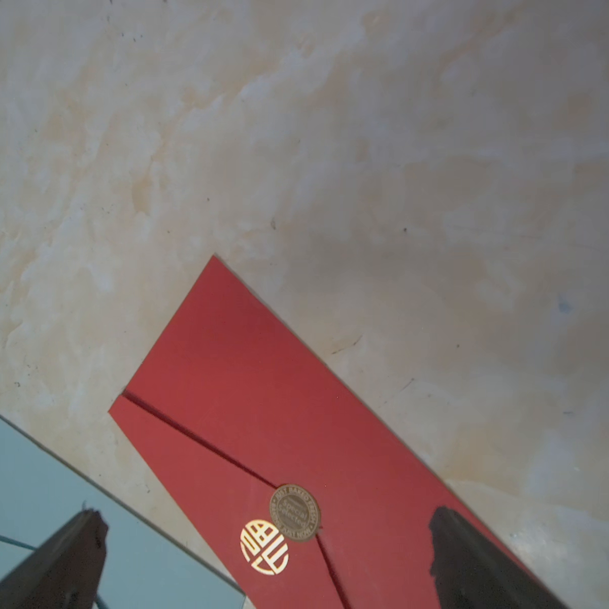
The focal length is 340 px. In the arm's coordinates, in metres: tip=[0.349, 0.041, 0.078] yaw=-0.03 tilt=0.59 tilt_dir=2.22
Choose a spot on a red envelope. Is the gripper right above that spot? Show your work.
Red envelope: at (263, 396)
Going straight down, the gripper lands at: (326, 440)
Offset right in the picture ~ -0.031 m
Offset up in the picture ~ 0.016 m
Picture right, in the arm's axes = (cos(yaw), sin(yaw)) = (cos(-0.03), sin(-0.03)) = (1.000, -0.030)
Picture up, in the arm's axes = (-sin(yaw), cos(yaw)) = (0.030, 1.000)
Move = offset right * picture right + offset up * picture up = -0.031 * (1.000, -0.030) + 0.016 * (0.030, 1.000) = (-0.031, 0.017) m
Target = tip + move = (0.349, 0.041) + (-0.031, 0.017) = (0.318, 0.058) m
Length of the move = sqrt((-0.031)**2 + 0.017**2) = 0.035 m
Lined up (within 0.02 m)? 0.035 >= 0.02, so no
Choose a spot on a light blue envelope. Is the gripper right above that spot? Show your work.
Light blue envelope: at (41, 491)
Going straight down, the gripper lands at: (326, 440)
Offset right in the picture ~ -0.190 m
Offset up in the picture ~ -0.058 m
Picture right, in the arm's axes = (cos(yaw), sin(yaw)) = (cos(-0.03), sin(-0.03)) = (1.000, -0.030)
Picture up, in the arm's axes = (-sin(yaw), cos(yaw)) = (0.030, 1.000)
Move = offset right * picture right + offset up * picture up = -0.190 * (1.000, -0.030) + (-0.058) * (0.030, 1.000) = (-0.192, -0.052) m
Target = tip + move = (0.349, 0.041) + (-0.192, -0.052) = (0.157, -0.011) m
Length of the move = sqrt((-0.192)**2 + (-0.052)**2) = 0.199 m
Lined up (within 0.02 m)? 0.199 >= 0.02, so no
